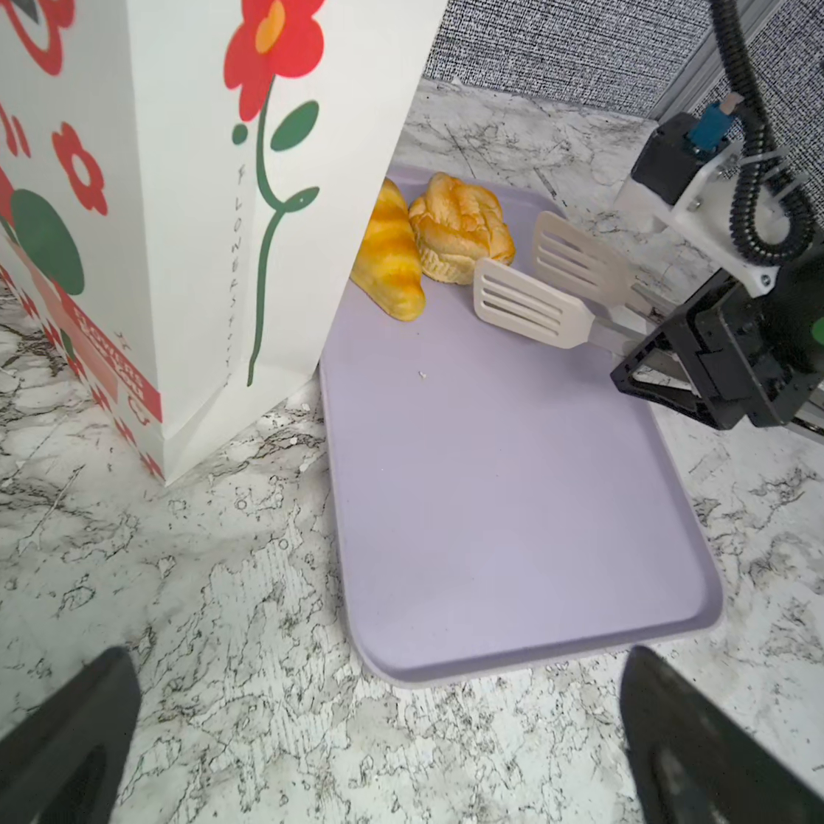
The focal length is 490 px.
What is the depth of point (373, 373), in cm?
34.0
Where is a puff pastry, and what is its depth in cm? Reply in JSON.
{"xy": [454, 217], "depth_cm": 37.7}
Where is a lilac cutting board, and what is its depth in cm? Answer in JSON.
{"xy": [523, 549], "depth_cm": 31.3}
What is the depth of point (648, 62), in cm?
67.5
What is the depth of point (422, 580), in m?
0.283
